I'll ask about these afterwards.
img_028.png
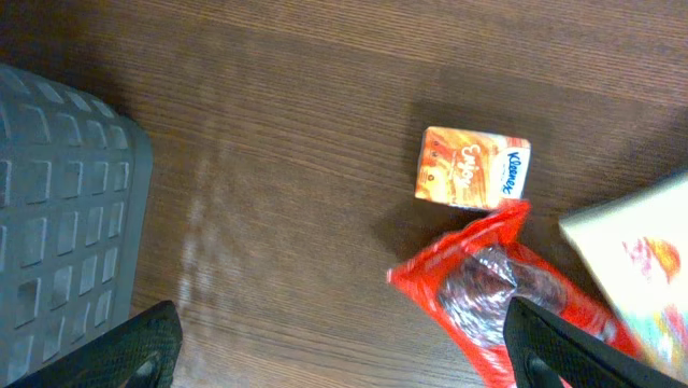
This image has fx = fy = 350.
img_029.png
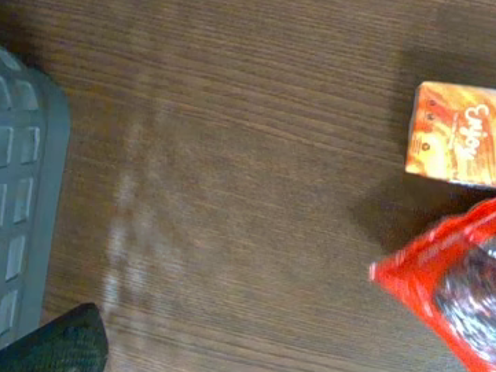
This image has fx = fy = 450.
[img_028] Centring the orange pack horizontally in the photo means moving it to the left.
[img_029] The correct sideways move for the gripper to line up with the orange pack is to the right.
